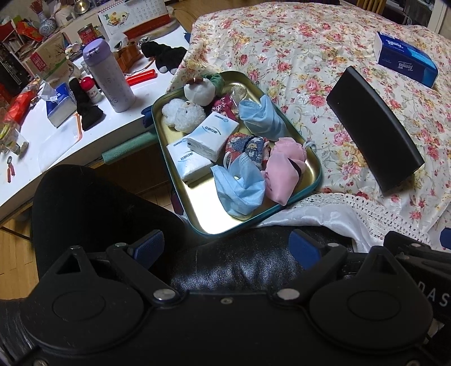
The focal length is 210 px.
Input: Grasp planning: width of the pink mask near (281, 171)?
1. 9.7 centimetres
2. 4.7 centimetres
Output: 2
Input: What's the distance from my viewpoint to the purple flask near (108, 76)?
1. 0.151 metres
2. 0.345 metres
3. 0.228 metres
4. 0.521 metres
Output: 2
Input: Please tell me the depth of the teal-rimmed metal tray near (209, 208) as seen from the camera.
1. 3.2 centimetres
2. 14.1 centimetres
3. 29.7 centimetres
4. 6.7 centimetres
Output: 3
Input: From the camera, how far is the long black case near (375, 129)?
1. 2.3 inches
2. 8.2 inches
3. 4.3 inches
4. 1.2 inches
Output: 2
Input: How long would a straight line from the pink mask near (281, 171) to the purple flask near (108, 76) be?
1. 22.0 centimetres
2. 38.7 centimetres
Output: 2
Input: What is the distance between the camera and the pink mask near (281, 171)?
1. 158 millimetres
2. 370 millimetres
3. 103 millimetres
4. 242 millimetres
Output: 4
